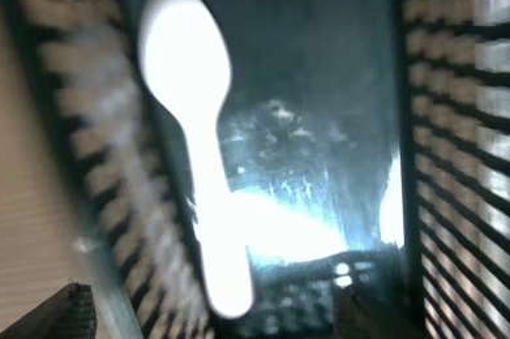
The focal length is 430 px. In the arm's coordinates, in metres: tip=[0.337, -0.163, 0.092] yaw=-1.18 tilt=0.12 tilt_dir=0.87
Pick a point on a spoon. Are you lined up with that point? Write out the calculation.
Spoon: at (184, 58)
Where the gripper would land: (217, 153)
Gap right in the picture ≈ -0.014 m
Gap up in the picture ≈ 0.042 m
Picture right, in the arm's axes = (cos(yaw), sin(yaw)) = (cos(-1.18), sin(-1.18)) = (0.381, -0.925)
Picture up, in the arm's axes = (-sin(yaw), cos(yaw)) = (0.925, 0.381)
Move = gap right × picture right + gap up × picture up = -0.014 × (0.381, -0.925) + 0.042 × (0.925, 0.381) = (0.034, 0.029) m
Target = tip + move = (0.337, -0.163) + (0.034, 0.029) = (0.371, -0.134) m
Length of the move = √(0.034² + 0.029²) = 0.045 m
Lined up (within 0.02 m)? 0.045 ≥ 0.02, so no
